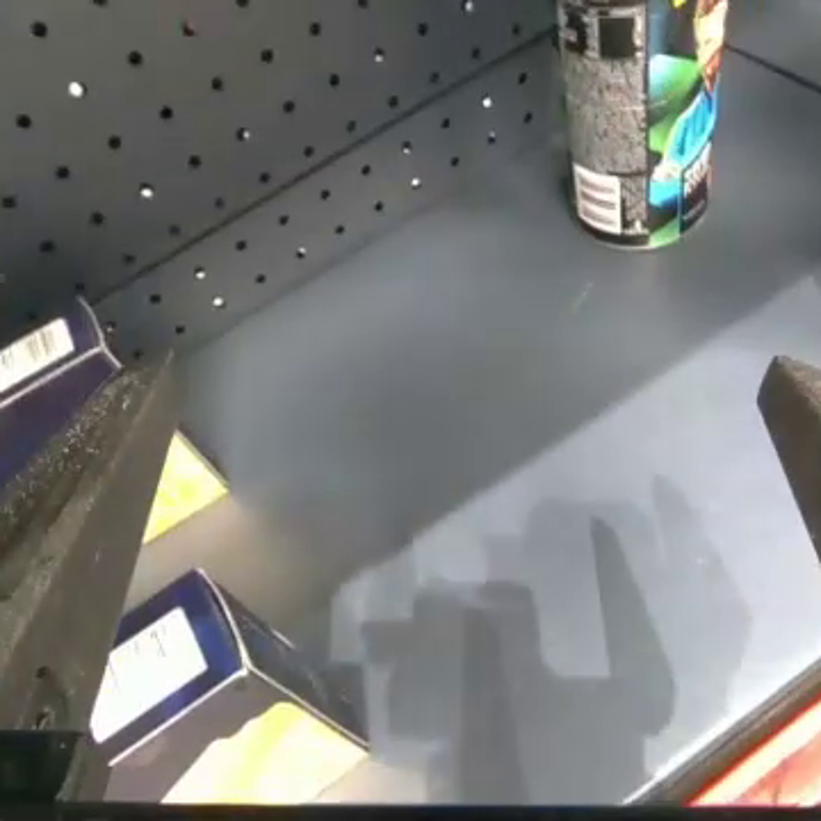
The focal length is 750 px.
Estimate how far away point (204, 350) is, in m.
0.388
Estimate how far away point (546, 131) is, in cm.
39.8
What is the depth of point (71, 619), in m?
0.084
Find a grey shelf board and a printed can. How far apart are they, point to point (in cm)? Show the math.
Grey shelf board: at (507, 527), depth ≈ 29.4 cm
Printed can: at (637, 44), depth ≈ 27.7 cm
Difference across the image ≈ 18.8 cm
Depth difference = 29.4 − 27.7 = 1.7 cm
Distance = √(difference across the image² + depth difference²) = √(18.8² + 1.7²) = 18.9 cm
